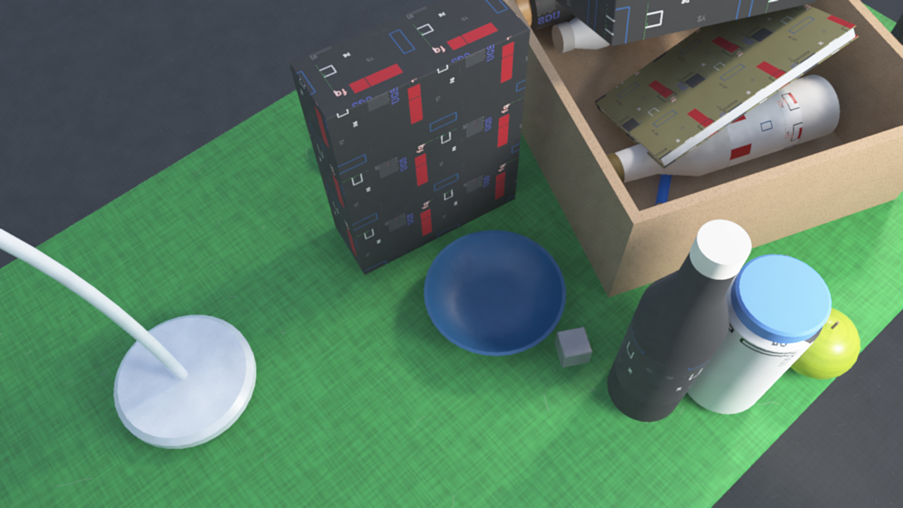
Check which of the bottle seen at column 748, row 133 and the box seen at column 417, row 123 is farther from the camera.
the bottle
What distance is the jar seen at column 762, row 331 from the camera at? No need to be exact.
about 0.49 metres
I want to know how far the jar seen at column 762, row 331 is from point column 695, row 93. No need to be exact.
about 0.28 metres
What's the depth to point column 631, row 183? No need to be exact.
about 0.73 metres
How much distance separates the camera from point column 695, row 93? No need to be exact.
about 0.69 metres
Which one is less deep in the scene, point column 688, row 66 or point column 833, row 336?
point column 833, row 336
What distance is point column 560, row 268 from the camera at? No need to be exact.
about 0.69 metres
